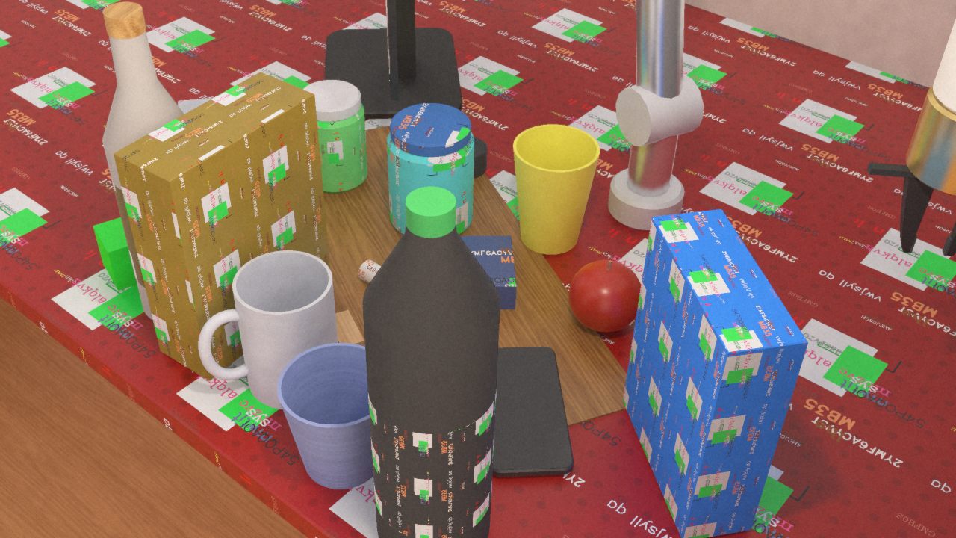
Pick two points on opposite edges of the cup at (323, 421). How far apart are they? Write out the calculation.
Actual size ≈ 11.3 cm
Edges: (319, 345), (328, 487)
Size in pixels = √((328 − 319)² + (487 − 345)²) = 142 px
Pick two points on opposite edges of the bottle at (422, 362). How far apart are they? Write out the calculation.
Actual size ≈ 8.4 cm
Edges: (366, 362), (497, 362)
Size in pixels = 497 − 366 = 131 px
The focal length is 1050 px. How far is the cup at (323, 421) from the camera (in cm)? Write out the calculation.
Depth = focal length × actual size ÷ size in pixels = 1050 × 11.3 ÷ 142 = 83.6 cm
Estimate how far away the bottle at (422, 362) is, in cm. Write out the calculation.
Depth = focal length × actual size ÷ size in pixels = 1050 × 8.4 ÷ 131 = 67.3 cm
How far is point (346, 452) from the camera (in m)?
0.805
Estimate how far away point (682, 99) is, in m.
1.038
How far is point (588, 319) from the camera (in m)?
0.962
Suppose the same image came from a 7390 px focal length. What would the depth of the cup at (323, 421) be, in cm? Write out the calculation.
Depth = focal length × actual size ÷ size in pixels = 7390 × 11.3 ÷ 142 = 588.1 cm
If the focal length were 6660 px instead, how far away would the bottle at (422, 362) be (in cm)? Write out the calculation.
Depth = focal length × actual size ÷ size in pixels = 6660 × 8.4 ÷ 131 = 427.1 cm
